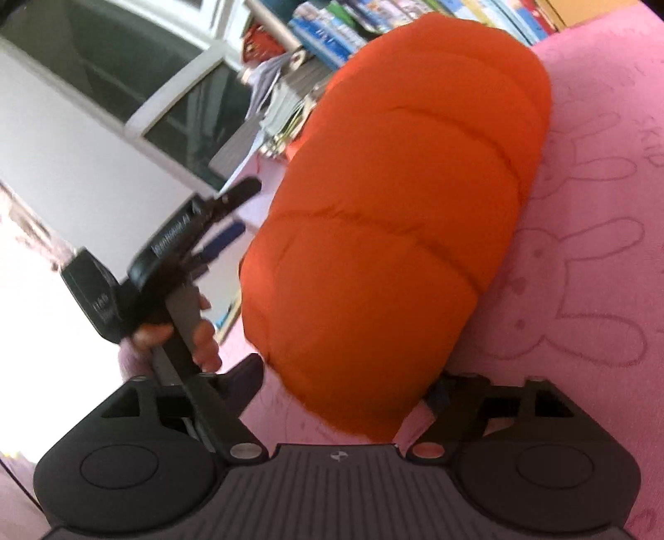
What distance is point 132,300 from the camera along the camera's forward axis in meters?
0.205

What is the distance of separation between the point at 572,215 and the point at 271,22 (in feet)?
1.834

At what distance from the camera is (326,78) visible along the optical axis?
0.483 metres

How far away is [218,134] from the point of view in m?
0.749

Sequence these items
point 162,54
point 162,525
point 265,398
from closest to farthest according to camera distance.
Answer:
point 162,525
point 265,398
point 162,54

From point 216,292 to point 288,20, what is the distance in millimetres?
634

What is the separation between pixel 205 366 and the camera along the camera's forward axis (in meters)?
0.248

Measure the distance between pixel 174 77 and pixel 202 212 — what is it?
808 mm

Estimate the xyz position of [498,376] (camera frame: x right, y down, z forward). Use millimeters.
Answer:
(78, 45, 133)

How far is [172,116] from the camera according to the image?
2.238 ft

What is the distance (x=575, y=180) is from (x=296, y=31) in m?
0.508

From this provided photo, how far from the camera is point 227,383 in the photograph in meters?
0.108

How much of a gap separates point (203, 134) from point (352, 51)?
508 millimetres

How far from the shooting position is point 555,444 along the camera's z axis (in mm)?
49

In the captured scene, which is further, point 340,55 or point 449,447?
point 340,55

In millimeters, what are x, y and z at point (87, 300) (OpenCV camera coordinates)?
(-198, 12, 186)

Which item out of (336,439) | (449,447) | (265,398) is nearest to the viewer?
(449,447)

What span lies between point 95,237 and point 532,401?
0.865 metres

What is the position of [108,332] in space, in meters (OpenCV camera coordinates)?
(-0.188, 0.038, 0.200)

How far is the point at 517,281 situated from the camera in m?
0.155

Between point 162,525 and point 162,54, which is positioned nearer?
point 162,525

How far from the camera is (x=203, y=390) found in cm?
8.2

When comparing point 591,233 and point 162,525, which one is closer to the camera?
point 162,525
